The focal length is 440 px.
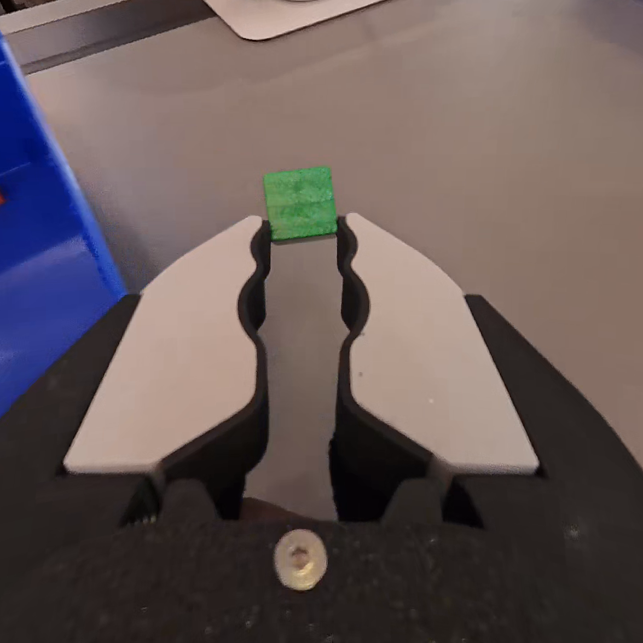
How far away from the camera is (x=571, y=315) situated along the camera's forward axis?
25.1 centimetres

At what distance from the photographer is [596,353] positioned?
0.240 metres

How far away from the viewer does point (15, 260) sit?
29.0 centimetres

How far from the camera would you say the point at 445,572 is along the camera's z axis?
0.176 feet

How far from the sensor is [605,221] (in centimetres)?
28.1

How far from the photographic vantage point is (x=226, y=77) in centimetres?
39.0

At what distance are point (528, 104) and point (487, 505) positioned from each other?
37.7cm

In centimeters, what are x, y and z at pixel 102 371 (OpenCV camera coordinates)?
(-3.8, 0.7, 7.7)

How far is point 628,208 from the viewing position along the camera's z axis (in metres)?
0.285

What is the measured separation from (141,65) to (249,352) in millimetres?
460

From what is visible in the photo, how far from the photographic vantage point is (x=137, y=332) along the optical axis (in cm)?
8.5

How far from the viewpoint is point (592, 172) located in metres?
0.303

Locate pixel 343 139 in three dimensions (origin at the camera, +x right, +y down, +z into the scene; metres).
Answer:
(0.017, -0.150, 0.335)

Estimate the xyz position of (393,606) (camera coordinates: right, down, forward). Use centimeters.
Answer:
(0.7, 2.8, 5.1)
